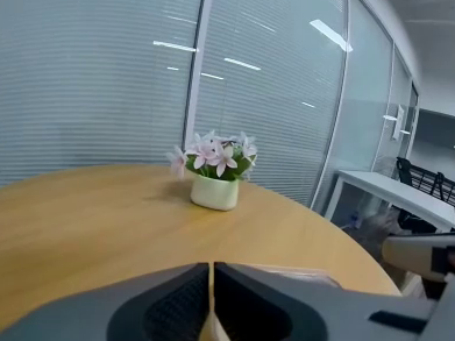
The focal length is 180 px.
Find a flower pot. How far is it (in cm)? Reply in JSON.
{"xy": [215, 191], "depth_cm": 41.9}
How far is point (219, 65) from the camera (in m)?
0.709
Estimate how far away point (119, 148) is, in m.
0.688
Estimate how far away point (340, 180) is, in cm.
128.9
